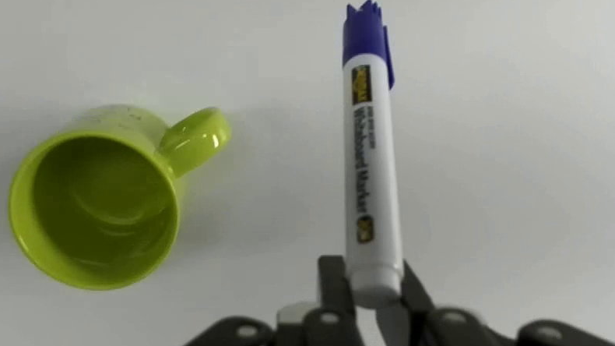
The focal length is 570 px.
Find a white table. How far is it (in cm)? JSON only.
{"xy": [578, 179], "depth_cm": 40.3}
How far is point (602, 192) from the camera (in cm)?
40.8
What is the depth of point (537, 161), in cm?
39.6
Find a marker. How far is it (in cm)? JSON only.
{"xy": [370, 172], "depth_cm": 16.4}
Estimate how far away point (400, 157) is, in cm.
38.8
